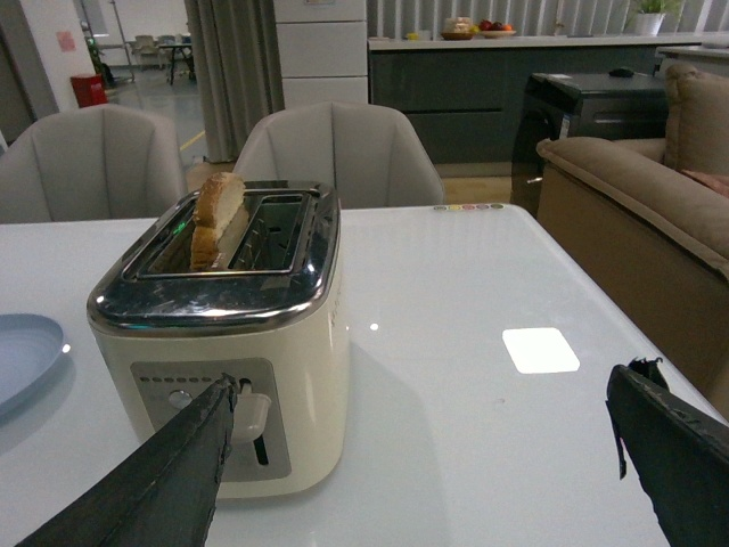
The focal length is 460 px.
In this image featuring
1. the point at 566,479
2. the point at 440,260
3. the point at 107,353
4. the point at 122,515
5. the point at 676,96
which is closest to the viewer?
the point at 122,515

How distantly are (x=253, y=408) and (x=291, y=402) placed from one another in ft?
0.097

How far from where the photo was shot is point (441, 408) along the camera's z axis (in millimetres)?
444

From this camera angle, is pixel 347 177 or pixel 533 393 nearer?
pixel 533 393

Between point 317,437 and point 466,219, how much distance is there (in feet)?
1.971

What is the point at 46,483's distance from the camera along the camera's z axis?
1.246 ft

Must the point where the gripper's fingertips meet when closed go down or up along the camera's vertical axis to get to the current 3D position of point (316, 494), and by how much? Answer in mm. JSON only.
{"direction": "down", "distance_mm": 152}

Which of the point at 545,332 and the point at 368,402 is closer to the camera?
the point at 368,402

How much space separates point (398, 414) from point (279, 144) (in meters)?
0.769

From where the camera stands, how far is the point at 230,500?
14.15 inches

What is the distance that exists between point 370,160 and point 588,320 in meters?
0.640

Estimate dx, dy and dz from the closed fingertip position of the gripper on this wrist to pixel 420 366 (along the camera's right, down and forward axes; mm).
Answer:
(52, 73, 396)

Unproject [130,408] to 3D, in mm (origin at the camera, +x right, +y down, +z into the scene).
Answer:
(-151, 83, 288)

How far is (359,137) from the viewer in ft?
3.414

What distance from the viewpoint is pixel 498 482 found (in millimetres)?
372

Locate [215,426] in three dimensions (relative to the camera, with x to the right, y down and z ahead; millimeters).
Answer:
(-30, 29, 89)

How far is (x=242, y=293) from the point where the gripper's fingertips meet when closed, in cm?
18.6

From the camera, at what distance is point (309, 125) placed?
1.041 metres

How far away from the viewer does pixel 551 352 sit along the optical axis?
20.13 inches

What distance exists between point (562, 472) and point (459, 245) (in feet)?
1.394

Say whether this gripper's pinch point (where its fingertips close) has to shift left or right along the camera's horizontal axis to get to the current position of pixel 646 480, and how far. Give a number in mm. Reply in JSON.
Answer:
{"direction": "right", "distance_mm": 47}

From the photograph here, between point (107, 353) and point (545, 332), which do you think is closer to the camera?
point (107, 353)

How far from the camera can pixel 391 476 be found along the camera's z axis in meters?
0.378

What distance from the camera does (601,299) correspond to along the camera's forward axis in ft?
1.974

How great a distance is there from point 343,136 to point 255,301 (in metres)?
0.858

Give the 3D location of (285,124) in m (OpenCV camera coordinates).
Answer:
(-0.183, -0.351, 1.030)

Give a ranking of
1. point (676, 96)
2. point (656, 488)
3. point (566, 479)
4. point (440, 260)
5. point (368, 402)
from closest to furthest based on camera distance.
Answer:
point (656, 488)
point (566, 479)
point (368, 402)
point (440, 260)
point (676, 96)
